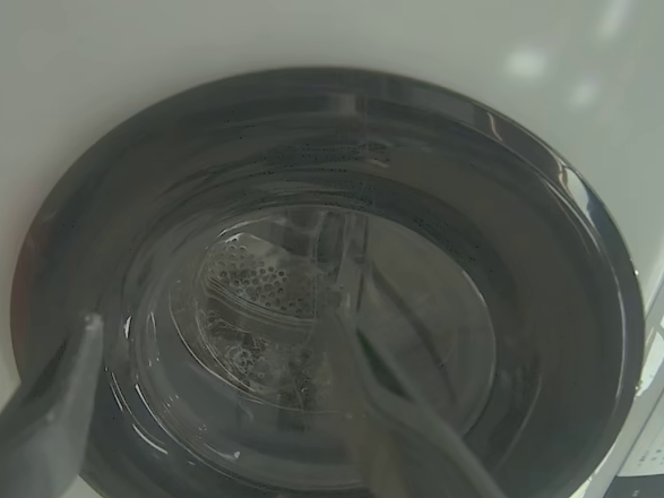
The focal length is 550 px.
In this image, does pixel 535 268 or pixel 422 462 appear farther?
pixel 535 268

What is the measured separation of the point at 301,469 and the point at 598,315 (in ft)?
0.918

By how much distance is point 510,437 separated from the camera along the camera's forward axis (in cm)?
46.1

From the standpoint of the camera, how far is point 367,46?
35.2 cm

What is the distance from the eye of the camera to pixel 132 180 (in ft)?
1.181

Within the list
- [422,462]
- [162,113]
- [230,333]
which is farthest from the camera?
[230,333]

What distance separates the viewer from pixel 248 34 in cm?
34.6

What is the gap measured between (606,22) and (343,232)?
0.201 meters

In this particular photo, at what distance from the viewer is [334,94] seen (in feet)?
1.142

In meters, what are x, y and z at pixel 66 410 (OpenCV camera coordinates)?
(-0.040, 0.024, 0.076)

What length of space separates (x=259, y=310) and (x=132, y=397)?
13.4cm

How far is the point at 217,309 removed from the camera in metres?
0.472

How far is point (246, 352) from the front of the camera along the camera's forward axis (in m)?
0.494

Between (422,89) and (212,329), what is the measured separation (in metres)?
0.261

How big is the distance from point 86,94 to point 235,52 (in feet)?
0.349

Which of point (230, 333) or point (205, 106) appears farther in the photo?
point (230, 333)

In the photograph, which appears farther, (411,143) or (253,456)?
(253,456)

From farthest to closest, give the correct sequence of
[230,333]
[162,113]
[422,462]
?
[230,333], [162,113], [422,462]

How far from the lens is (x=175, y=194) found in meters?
0.372

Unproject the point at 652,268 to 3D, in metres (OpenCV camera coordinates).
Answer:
(0.216, 0.015, 0.422)

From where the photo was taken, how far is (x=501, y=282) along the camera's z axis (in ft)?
1.365

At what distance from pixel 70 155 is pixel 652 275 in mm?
418

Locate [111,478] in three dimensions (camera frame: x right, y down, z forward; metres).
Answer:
(-0.188, 0.198, 0.438)
